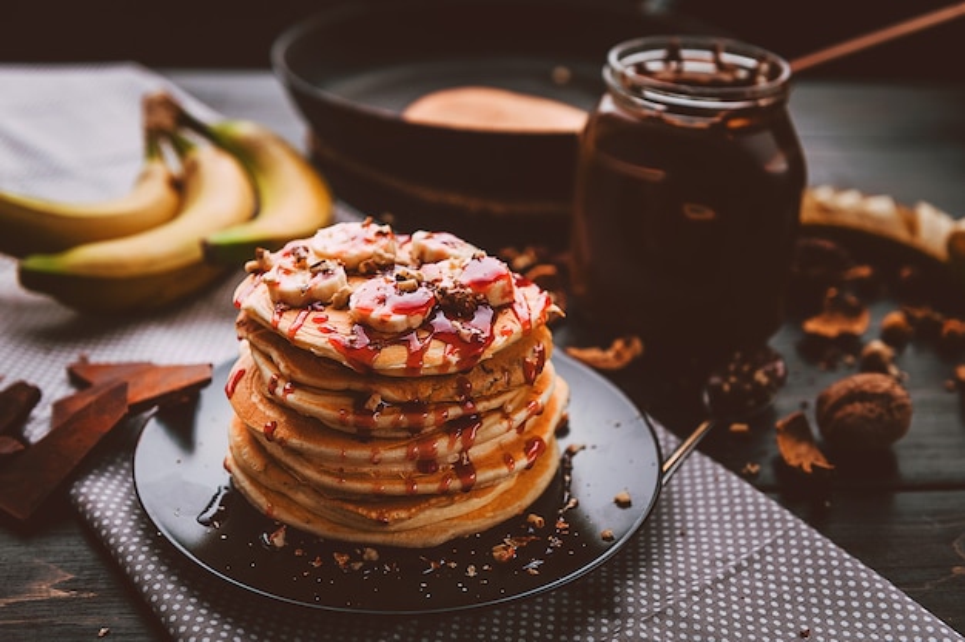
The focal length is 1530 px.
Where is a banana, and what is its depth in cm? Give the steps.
Position in the image: (154, 247)
Opposite edges: (59, 300), (250, 182)
Span in the image = √((250 − 59)² + (300 − 182)²) = 225 px
Physical span ≈ 10.7 cm
Distance = focal length × physical span / span in the image = 1530 × 10.7 / 225 = 72.8 cm
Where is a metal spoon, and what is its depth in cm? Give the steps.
Position in the image: (753, 391)
Opposite edges: (660, 482), (777, 352)
Span in the image = √((777 − 660)² + (482 − 352)²) = 175 px
Physical span ≈ 7.6 cm
Distance = focal length × physical span / span in the image = 1530 × 7.6 / 175 = 66.4 cm
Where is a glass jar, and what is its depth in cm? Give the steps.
Position in the image: (688, 195)
Opposite edges: (675, 352), (700, 37)
Span in the image = √((700 − 675)² + (352 − 37)²) = 316 px
Physical span ≈ 13.9 cm
Distance = focal length × physical span / span in the image = 1530 × 13.9 / 316 = 67.3 cm
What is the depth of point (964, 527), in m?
0.61
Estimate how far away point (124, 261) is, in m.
0.71
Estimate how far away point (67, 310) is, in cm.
73.1
